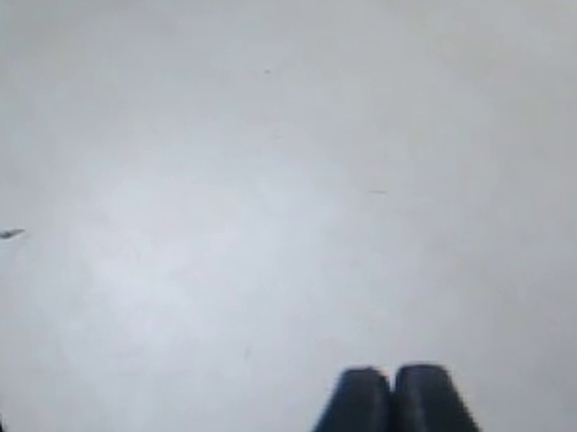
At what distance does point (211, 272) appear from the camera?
20.85 inches

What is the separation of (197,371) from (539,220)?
19.9 cm

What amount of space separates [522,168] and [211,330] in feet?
0.650

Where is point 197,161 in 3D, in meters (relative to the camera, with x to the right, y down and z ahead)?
(-0.055, -0.034, 0.590)

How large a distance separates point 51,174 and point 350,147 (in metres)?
0.185

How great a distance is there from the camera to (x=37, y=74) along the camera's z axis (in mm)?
675

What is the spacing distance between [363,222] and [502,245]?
0.080 m

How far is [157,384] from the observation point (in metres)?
0.488

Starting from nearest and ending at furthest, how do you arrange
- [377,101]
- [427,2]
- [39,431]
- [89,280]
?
[39,431] → [89,280] → [377,101] → [427,2]

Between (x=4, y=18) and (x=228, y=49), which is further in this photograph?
(x=4, y=18)

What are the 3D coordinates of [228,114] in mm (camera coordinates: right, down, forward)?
(-38, -65, 613)

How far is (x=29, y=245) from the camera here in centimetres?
56.7

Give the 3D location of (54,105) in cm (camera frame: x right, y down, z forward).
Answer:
(-15.3, -7.4, 64.9)

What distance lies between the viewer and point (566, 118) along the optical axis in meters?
0.560

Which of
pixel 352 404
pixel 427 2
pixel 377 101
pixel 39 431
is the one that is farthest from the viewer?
pixel 427 2

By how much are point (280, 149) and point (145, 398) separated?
0.176 m

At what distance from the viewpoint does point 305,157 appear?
57.6 centimetres

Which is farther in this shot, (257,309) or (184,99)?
(184,99)

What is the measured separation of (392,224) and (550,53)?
0.173 meters

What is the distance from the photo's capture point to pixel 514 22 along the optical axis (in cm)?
62.7

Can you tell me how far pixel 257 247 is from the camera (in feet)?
1.754

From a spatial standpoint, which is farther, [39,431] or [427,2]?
[427,2]

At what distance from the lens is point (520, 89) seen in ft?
1.912
